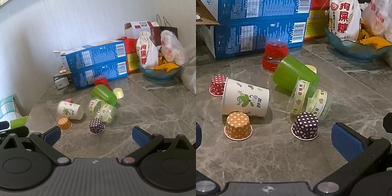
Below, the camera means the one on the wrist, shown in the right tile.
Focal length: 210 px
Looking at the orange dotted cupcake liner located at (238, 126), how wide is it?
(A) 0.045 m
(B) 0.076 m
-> A
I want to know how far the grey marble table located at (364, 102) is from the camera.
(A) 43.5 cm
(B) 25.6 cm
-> A
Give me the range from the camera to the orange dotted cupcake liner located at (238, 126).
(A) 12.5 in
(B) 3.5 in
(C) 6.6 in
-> A
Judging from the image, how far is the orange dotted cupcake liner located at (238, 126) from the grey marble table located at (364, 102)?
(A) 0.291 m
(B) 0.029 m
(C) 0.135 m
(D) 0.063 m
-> A
